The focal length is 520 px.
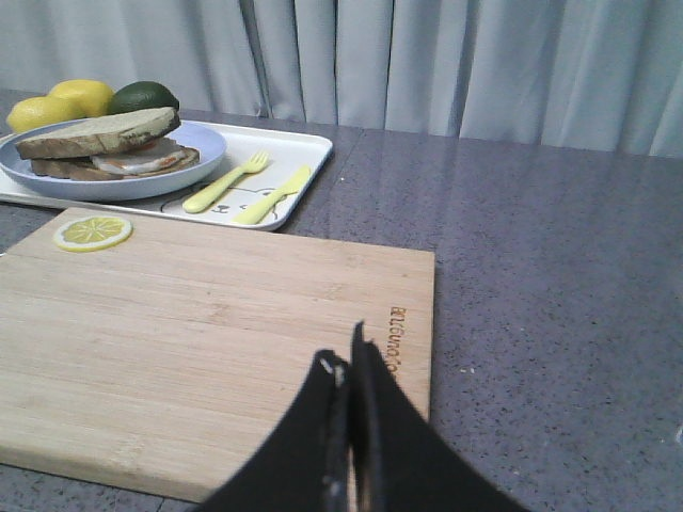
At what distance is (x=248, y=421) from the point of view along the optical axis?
279mm

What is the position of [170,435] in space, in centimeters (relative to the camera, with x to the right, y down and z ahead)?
(-8.5, 9.8, 27.0)

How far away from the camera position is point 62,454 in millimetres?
259

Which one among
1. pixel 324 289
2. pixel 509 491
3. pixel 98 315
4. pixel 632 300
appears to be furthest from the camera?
pixel 632 300

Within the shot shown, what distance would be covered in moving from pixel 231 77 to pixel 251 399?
0.620 metres

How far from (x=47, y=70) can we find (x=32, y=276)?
23.68 inches

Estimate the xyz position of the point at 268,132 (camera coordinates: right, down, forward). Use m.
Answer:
(-0.093, -0.148, 0.704)

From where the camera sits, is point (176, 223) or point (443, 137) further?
point (443, 137)

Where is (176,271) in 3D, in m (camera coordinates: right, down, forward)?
(-0.122, 0.021, 0.400)

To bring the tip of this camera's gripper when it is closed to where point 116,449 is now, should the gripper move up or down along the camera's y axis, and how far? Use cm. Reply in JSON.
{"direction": "down", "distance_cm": 7.0}

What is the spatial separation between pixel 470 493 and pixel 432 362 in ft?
0.953

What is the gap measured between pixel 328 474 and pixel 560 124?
758mm

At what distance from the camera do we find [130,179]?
1.614 ft

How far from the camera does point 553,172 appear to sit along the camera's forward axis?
0.661 m

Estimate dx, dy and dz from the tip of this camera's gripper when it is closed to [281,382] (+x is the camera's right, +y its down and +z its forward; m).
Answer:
(-0.036, 0.048, 0.187)

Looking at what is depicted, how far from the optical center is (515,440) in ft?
0.967

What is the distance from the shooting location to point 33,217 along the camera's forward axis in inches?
19.56

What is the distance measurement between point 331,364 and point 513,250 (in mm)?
412

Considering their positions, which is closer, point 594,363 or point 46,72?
point 594,363

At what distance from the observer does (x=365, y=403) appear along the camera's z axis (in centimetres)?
8.8

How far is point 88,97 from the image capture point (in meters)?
0.677

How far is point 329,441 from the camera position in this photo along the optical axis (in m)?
0.078

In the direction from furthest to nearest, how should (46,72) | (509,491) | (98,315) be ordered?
(46,72)
(98,315)
(509,491)

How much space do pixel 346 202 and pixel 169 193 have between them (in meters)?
0.185

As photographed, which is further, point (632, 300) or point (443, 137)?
point (443, 137)

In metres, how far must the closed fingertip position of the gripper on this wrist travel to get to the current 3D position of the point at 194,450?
0.179

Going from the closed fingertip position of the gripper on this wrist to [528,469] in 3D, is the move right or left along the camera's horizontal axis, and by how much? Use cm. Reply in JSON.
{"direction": "right", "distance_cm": 9.7}
